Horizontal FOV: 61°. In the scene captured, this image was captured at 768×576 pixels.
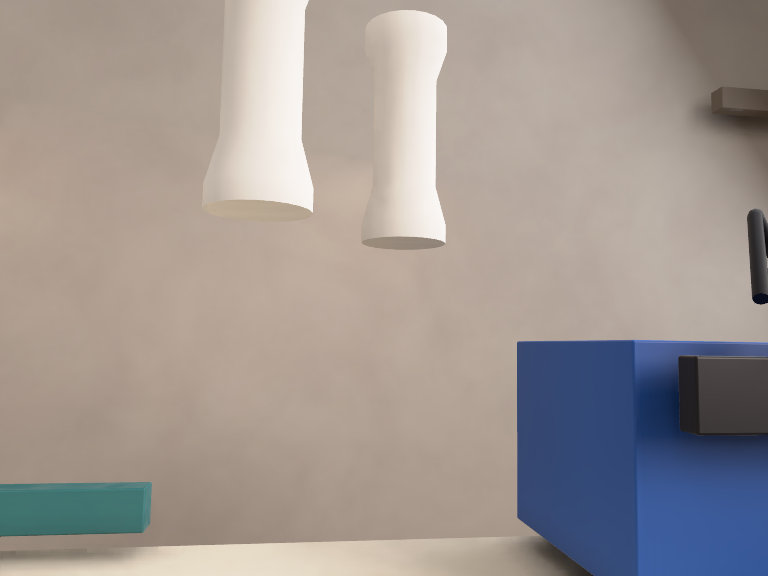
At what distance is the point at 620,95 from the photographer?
1.511 m

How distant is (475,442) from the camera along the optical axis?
139.0cm

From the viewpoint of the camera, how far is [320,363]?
53.35 inches

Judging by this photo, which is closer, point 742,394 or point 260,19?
point 742,394

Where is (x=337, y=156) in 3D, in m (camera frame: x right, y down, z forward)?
(-0.101, -0.284, 1.398)

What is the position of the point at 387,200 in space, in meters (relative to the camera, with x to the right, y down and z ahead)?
(0.003, -0.079, 0.585)

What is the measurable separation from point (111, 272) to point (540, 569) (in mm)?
1050

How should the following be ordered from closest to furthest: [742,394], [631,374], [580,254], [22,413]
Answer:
1. [742,394]
2. [631,374]
3. [22,413]
4. [580,254]

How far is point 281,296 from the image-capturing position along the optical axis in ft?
4.446

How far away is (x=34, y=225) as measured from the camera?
4.247 feet

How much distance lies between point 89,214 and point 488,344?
2.873 feet

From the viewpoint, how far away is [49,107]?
4.325ft

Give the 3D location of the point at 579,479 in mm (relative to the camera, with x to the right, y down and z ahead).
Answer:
(158, 154, 521)

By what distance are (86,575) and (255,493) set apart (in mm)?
800

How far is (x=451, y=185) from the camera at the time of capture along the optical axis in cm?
143.1

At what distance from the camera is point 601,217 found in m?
1.477

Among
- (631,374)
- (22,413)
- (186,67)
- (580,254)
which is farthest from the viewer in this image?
(580,254)

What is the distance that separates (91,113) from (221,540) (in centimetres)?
90.9

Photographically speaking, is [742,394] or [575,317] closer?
[742,394]

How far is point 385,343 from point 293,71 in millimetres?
953

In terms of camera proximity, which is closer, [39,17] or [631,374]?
[631,374]

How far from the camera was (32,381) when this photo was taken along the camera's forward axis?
1269mm

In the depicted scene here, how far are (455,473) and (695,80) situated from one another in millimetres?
1082
